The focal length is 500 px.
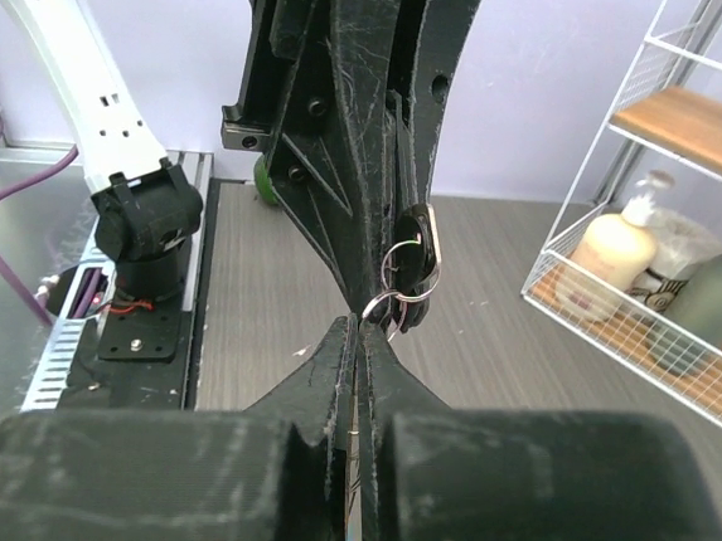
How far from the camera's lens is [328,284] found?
23.31 inches

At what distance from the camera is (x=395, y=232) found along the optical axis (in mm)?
161

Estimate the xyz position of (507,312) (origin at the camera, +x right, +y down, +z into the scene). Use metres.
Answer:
(0.180, 0.052, 0.606)

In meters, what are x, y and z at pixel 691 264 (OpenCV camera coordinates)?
(0.370, -0.006, 0.545)

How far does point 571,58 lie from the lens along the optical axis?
74.9 cm

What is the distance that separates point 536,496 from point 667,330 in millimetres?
596

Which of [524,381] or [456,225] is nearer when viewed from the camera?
[524,381]

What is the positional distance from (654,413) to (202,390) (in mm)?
468

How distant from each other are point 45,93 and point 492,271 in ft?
2.142

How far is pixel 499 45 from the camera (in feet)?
2.364

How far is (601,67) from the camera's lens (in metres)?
0.764

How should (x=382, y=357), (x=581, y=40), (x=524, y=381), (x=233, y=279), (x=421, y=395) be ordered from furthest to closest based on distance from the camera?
(x=581, y=40) → (x=233, y=279) → (x=524, y=381) → (x=382, y=357) → (x=421, y=395)

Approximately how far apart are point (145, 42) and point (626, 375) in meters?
0.735

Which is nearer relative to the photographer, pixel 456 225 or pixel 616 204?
pixel 456 225

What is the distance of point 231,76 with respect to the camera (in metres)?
0.701

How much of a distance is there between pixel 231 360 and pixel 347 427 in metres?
0.423

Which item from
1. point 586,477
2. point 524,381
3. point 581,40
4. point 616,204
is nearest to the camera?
point 586,477

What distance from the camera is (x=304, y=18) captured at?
15.8cm

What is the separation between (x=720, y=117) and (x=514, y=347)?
32.4 cm

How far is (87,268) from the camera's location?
547 millimetres

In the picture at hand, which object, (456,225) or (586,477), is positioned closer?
(586,477)

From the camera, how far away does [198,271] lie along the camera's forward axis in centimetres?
57.0

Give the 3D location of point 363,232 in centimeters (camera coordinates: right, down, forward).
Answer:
(0.1, -1.2, 15.9)
